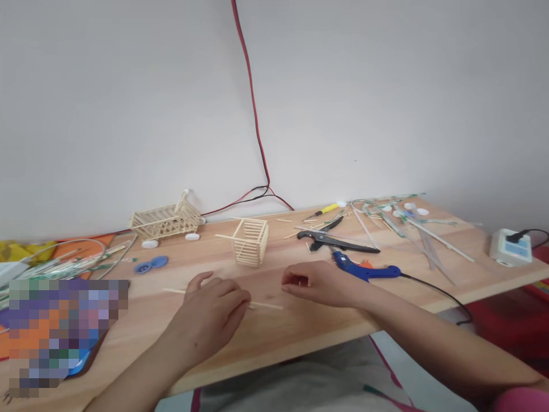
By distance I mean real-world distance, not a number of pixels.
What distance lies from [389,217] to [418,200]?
182 mm

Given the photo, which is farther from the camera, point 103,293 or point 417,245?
point 417,245

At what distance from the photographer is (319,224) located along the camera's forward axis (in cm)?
50.6

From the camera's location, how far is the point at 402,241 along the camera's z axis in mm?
460

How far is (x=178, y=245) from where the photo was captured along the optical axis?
45.7 cm

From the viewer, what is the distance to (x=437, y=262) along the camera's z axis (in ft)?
1.32

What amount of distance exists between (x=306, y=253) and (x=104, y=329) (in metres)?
0.40

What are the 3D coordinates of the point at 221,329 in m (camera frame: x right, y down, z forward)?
(-0.066, 0.202, 0.224)

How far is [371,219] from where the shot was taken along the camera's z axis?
52.8 cm

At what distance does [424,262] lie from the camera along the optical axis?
1.330ft

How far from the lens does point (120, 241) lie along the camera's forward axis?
1.535 feet

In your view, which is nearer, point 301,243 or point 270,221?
point 301,243

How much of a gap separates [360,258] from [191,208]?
17.18 inches

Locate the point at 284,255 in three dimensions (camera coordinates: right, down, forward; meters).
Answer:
(0.022, 0.156, 0.426)

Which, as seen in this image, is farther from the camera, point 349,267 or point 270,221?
point 270,221

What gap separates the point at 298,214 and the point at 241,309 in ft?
1.17

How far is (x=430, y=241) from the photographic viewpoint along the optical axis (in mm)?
460

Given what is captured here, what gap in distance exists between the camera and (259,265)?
0.40 meters

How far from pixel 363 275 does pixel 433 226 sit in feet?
1.08

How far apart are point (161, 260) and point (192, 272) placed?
0.283ft

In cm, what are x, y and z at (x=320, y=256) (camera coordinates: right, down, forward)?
(10.6, 15.8, 42.0)
